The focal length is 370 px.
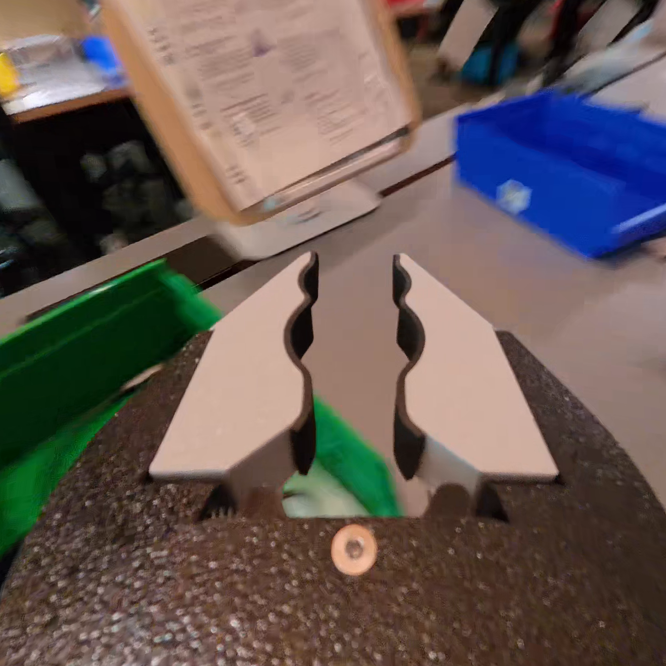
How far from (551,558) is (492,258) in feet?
1.497

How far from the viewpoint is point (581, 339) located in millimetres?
356

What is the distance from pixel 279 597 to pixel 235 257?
49.8 cm

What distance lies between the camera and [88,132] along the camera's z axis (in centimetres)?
146.1

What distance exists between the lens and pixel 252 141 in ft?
1.255

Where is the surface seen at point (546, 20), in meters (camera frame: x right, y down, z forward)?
(2.821, -4.132, 4.279)

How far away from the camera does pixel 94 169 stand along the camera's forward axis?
1916 mm

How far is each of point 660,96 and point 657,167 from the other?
1.799 ft

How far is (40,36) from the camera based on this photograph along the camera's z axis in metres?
1.169

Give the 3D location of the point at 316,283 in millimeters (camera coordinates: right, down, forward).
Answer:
(-5, -18, 130)

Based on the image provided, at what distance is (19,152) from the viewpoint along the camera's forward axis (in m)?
0.598

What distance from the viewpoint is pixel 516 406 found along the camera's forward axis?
0.075 m

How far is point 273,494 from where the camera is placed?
6.4 centimetres

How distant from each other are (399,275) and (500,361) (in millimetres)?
49

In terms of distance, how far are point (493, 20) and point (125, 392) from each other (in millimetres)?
3885

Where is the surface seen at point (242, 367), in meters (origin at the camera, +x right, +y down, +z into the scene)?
(-0.020, 0.007, 0.087)

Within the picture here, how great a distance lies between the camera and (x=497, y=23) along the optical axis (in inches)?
104.53

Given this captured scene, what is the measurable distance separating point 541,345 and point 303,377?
0.349m
